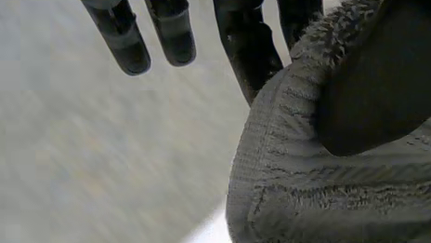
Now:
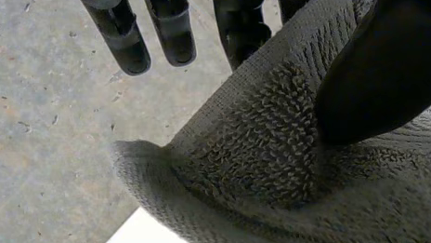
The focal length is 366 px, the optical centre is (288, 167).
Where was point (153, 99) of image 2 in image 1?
[213, 138]
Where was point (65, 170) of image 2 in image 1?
[134, 199]
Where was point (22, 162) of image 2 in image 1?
[101, 190]
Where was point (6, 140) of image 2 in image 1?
[90, 171]
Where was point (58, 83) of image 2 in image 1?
[136, 123]
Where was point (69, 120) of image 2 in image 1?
[141, 156]
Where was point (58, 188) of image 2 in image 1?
[127, 214]
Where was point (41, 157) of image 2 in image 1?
[116, 187]
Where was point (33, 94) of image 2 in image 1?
[115, 133]
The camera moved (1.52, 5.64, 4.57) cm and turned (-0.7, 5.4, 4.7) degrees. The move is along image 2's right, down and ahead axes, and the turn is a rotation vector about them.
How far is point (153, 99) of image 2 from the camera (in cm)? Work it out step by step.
In image 1: (213, 138)
Lens distortion: small
Corrected for the turn = (213, 138) rotated by (0.7, -5.4, -4.7) degrees = (174, 141)
Disparity in y = 141 - 99 = 42 px
Pixels from centre = 141 - 167 = -26 px
Depth = (focal length · move down - pixels from centre · move ahead) / disparity = (366 · 5.64 - (-26) · 4.57) / 42 = (2064.24 - (-118.82)) / 42 = 2183.06 / 42 = 52.0 cm
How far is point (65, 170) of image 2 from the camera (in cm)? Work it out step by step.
In image 1: (134, 199)
Lens distortion: small
Corrected for the turn = (134, 199) rotated by (0.7, -5.4, -4.7) degrees = (95, 210)
Disparity in y = 210 - 170 = 40 px
Pixels from centre = 210 - 167 = 43 px
Depth = (focal length · move down - pixels from centre · move ahead) / disparity = (366 · 5.64 - 43 · 4.57) / 40 = (2064.24 - 196.51) / 40 = 1867.73 / 40 = 46.7 cm
